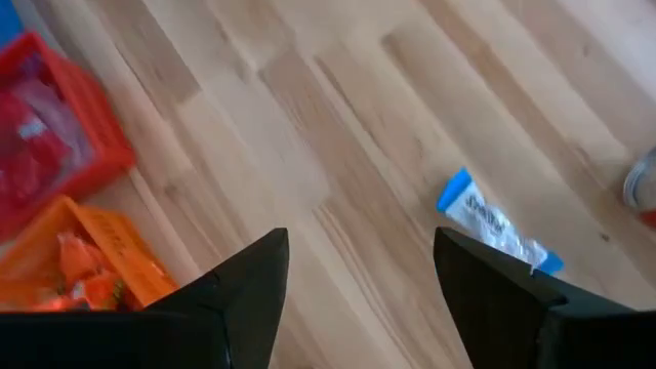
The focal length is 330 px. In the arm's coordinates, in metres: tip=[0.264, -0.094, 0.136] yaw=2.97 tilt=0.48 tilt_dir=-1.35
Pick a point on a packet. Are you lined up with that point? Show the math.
Packet: pixel (477, 215)
Going straight down, the gripper lands at: (385, 225)
Offset right in the image: about 0.062 m
Offset up in the image: about 0.008 m
Image right, in the arm's axes = (cos(yaw), sin(yaw)) = (cos(2.97), sin(2.97)) = (-0.985, 0.171)
Image up, in the arm's axes = (-sin(yaw), cos(yaw)) = (-0.171, -0.985)
Move = offset right * image right + offset up * image up = 0.062 * (-0.985, 0.171) + 0.008 * (-0.171, -0.985) = (-0.062, 0.003) m
New position = tip + move = (0.264, -0.094) + (-0.062, 0.003) = (0.202, -0.091) m
Length of the move = sqrt((-0.062)^2 + 0.003^2) = 0.062 m
Lined up (within 0.02 m)? 0.062 >= 0.02, so no
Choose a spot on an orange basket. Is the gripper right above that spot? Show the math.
Orange basket: pixel (31, 275)
Going straight down, the gripper lands at: (385, 225)
Offset right in the image: about -0.276 m
Offset up in the image: about -0.042 m
Image right, in the arm's axes = (cos(yaw), sin(yaw)) = (cos(2.97), sin(2.97)) = (-0.985, 0.171)
Image up, in the arm's axes = (-sin(yaw), cos(yaw)) = (-0.171, -0.985)
Move = offset right * image right + offset up * image up = -0.276 * (-0.985, 0.171) + (-0.042) * (-0.171, -0.985) = (0.279, -0.006) m
New position = tip + move = (0.264, -0.094) + (0.279, -0.006) = (0.543, -0.100) m
Length of the move = sqrt(0.279^2 + (-0.006)^2) = 0.279 m
Lined up (within 0.02 m)? 0.279 >= 0.02, so no
